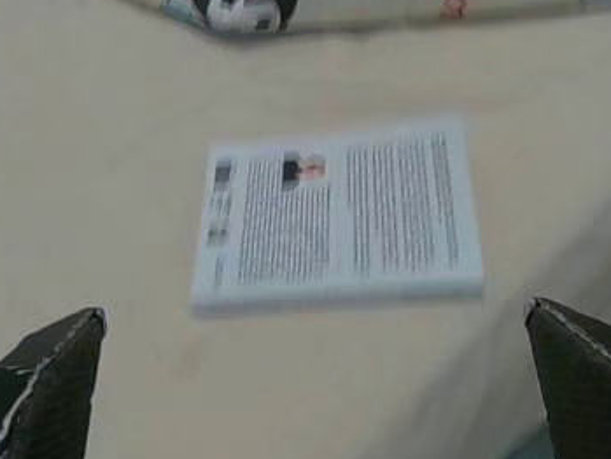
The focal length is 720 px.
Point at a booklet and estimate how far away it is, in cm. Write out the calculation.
Pixel: (338, 216)
Opposite edges: (202, 221), (473, 205)
Apparent span = sqrt((473 - 202)^2 + (221 - 205)^2) = 271 px
Physical span: about 19.8 cm
Distance = focal length * physical span / apparent span = 720 * 19.8 / 271 = 52.6 cm
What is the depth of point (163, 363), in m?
0.49
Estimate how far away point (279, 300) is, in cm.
49.6
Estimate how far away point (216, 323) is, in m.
0.50
